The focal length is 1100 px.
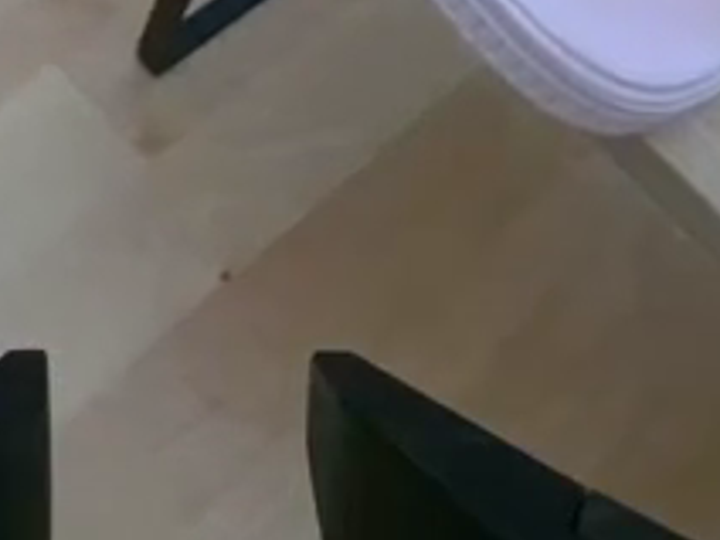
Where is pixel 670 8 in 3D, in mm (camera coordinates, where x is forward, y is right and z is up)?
(223, 56, 49)

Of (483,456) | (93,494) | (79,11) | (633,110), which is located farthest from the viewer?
(79,11)

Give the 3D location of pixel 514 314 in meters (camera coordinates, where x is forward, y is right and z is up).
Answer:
(0.392, 0.048, -0.014)

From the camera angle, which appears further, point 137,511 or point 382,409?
point 137,511

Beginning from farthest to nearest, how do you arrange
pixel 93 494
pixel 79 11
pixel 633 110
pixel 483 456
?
pixel 79 11 → pixel 93 494 → pixel 633 110 → pixel 483 456

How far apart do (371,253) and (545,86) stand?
0.167 m

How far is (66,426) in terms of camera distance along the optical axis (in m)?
0.327

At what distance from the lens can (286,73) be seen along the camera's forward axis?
0.389 meters

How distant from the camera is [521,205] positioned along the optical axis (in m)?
0.405

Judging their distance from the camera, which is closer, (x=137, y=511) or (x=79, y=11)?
(x=137, y=511)

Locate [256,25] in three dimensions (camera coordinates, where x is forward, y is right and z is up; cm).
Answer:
(39.0, -3.7, 8.7)

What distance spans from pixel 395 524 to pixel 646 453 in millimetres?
320

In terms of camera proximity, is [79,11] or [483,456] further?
[79,11]

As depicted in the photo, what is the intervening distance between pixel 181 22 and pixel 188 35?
0.112 ft

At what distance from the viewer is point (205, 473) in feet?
1.113

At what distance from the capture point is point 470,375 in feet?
1.246

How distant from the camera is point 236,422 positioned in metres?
0.347

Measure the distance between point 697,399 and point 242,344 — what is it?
0.509 ft

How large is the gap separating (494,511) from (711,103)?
18.8cm

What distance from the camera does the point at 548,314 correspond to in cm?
39.7

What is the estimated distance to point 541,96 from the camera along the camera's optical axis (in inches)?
8.67

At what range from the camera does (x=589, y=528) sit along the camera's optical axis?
0.250 feet

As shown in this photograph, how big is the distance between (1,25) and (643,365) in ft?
0.801
